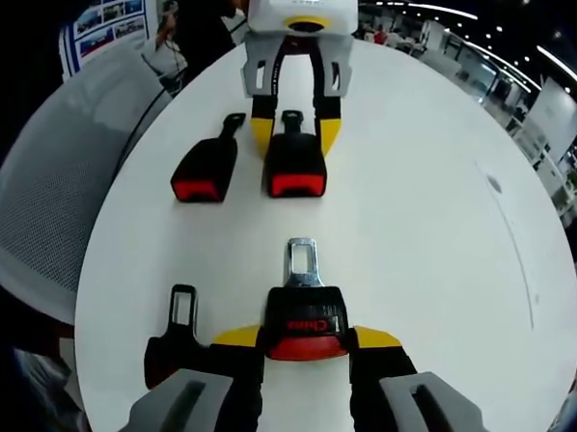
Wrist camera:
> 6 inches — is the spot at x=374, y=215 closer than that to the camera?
No
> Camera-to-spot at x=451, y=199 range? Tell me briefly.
Close to 7.8 inches.
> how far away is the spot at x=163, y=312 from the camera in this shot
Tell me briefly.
Close to 5.1 inches.
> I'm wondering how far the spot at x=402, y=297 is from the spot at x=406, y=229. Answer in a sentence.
My estimate is 2.6 inches.
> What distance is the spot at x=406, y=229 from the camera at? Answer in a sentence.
That's 6.8 inches.
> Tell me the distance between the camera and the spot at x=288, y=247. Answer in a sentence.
The spot at x=288, y=247 sits about 6.3 inches away.
